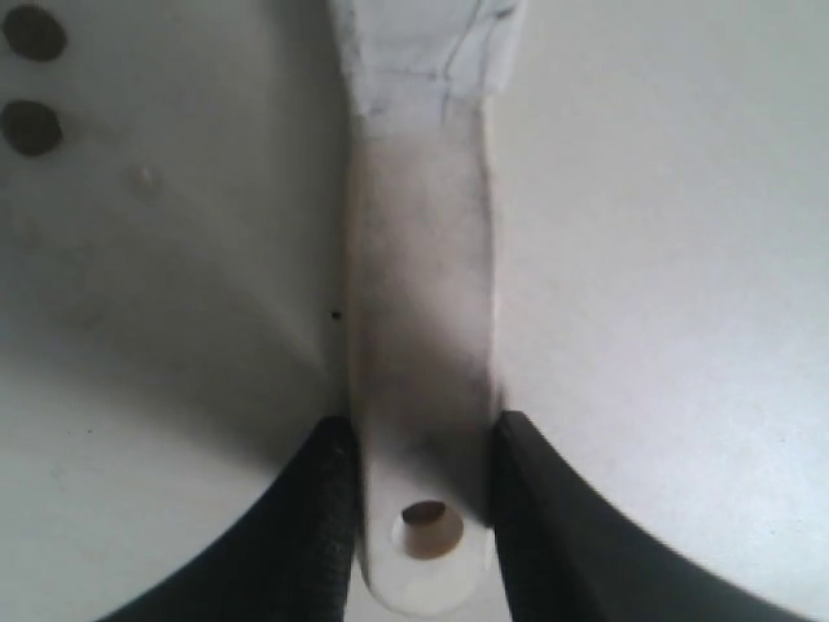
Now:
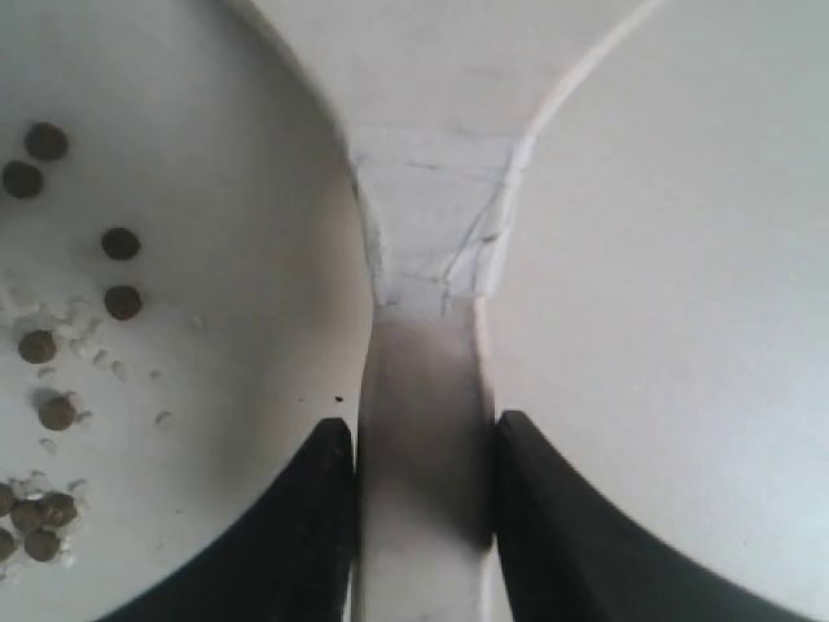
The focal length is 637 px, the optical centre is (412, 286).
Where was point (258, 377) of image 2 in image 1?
[227, 271]
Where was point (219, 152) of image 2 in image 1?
out of view
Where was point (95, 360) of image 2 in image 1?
out of view
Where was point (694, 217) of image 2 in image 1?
out of view
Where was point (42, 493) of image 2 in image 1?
out of view
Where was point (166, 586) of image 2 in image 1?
on the gripper
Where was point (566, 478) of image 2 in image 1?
on the gripper
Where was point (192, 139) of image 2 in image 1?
out of view
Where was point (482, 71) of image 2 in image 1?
out of view
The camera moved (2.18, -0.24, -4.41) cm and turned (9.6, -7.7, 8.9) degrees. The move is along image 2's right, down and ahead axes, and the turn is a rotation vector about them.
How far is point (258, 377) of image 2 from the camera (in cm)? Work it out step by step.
Match in image 1: (227, 271)
Lens distortion: small
Corrected for the turn = (227, 271) rotated by (-9.6, 7.7, -8.9) degrees = (323, 399)
Disparity in x = 323 - 258 = 65 px
Pixels from centre = 323 - 412 = -89 px
Depth = (focal length * move right - pixels from centre * move ahead) / disparity = (637 * 2.18 - (-89) * (-4.41)) / 65 = (1388.66 - 392.49) / 65 = 996.17 / 65 = 15.3 cm
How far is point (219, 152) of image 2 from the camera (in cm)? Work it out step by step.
Match in image 1: out of view, so can't triangulate
Depth by eye: about 14.2 cm
